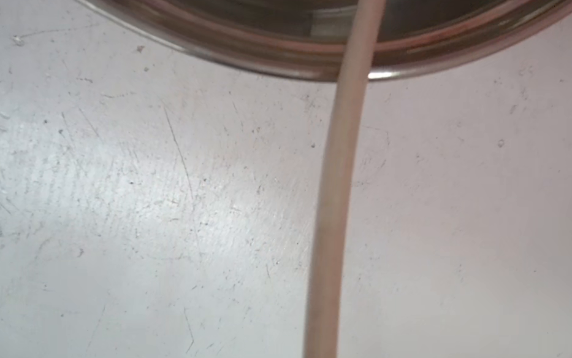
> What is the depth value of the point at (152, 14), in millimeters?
About 110mm
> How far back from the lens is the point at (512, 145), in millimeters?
About 263mm
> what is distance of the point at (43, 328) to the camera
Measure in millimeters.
About 273mm
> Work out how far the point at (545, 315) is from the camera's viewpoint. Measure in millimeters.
About 319mm
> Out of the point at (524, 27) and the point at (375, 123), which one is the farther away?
The point at (375, 123)
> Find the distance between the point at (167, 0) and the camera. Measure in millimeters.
About 113mm
